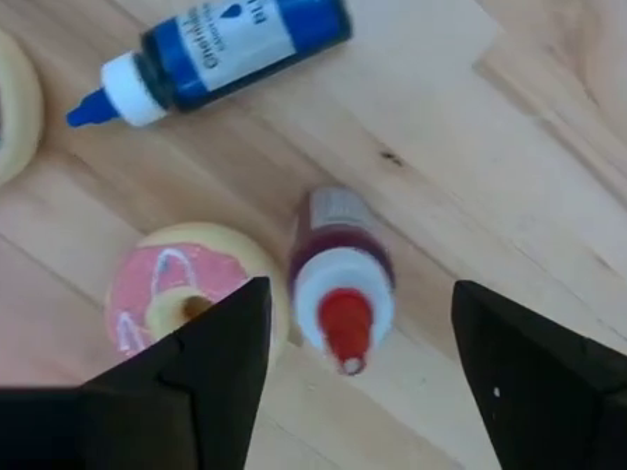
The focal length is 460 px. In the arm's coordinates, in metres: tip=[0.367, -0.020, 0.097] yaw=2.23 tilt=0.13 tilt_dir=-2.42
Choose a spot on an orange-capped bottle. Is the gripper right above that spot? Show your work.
Orange-capped bottle: pixel (340, 265)
Spot straight below the gripper: (360, 277)
Gap right in the picture: about -0.005 m
Gap up in the picture: about 0.001 m
Picture right, in the arm's axes = (cos(yaw), sin(yaw)) = (cos(2.23), sin(2.23)) = (-0.612, 0.790)
Picture up, in the arm's axes = (-sin(yaw), cos(yaw)) = (-0.790, -0.612)
Move = gap right * picture right + gap up * picture up = -0.005 * (-0.612, 0.790) + 0.001 * (-0.790, -0.612) = (0.002, -0.005) m
Goal = tip + move = (0.367, -0.020) + (0.002, -0.005) = (0.369, -0.025) m
Distance to move = sqrt(0.002^2 + (-0.005)^2) = 0.005 m
Lined up (within 0.02 m)? 0.005 < 0.02, so yes
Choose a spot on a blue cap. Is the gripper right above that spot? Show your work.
Blue cap: pixel (94, 112)
Spot straight below the gripper: (360, 277)
Gap right in the picture: about -0.102 m
Gap up in the picture: about 0.043 m
Picture right, in the arm's axes = (cos(yaw), sin(yaw)) = (cos(2.23), sin(2.23)) = (-0.612, 0.790)
Picture up, in the arm's axes = (-sin(yaw), cos(yaw)) = (-0.790, -0.612)
Move = gap right * picture right + gap up * picture up = -0.102 * (-0.612, 0.790) + 0.043 * (-0.790, -0.612) = (0.028, -0.107) m
Goal = tip + move = (0.367, -0.020) + (0.028, -0.107) = (0.395, -0.127) m
Distance to move = sqrt(0.028^2 + (-0.107)^2) = 0.111 m
Lined up (within 0.02 m)? 0.111 >= 0.02, so no
